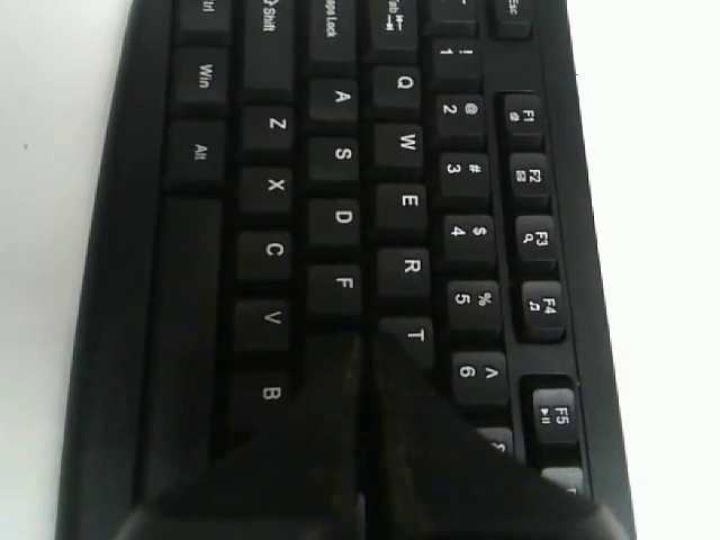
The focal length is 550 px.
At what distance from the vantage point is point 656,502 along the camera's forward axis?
0.524 ft

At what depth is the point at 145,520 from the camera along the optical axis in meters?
0.05

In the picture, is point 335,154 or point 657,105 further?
point 657,105

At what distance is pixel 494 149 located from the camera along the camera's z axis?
0.16 metres

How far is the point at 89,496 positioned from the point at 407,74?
0.456 ft

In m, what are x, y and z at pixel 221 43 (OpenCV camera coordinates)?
(-0.041, -0.060, 0.164)

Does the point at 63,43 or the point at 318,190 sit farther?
the point at 63,43

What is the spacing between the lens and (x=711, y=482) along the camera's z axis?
6.51 inches

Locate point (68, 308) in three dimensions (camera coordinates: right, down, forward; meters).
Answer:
(-0.082, 0.017, 0.158)

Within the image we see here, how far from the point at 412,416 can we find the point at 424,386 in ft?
0.04

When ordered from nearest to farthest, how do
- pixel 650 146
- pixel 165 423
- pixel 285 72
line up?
pixel 165 423 → pixel 285 72 → pixel 650 146

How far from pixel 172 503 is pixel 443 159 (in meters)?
0.12

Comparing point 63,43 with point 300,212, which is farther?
point 63,43

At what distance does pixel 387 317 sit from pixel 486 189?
4.6 centimetres

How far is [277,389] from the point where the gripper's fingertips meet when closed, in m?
0.03

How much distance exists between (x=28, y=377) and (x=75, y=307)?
0.071 ft

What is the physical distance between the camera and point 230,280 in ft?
0.48

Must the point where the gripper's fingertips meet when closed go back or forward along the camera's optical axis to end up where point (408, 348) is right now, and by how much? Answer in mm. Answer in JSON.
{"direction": "forward", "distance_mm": 23}

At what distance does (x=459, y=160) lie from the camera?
0.16m

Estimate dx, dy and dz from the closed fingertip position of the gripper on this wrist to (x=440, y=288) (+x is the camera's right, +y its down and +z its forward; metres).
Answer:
(0.020, -0.022, 0.029)

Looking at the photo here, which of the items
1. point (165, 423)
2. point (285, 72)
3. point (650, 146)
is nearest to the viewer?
point (165, 423)

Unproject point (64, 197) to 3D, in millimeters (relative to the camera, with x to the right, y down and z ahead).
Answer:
(-88, -15, 166)

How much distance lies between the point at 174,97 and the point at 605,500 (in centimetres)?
15.7

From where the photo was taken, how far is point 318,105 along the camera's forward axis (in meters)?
0.16

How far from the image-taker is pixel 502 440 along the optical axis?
0.14m

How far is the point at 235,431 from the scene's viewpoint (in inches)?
5.35

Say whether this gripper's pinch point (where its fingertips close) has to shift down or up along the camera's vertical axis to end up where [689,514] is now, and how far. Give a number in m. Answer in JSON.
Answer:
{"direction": "down", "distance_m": 0.044}
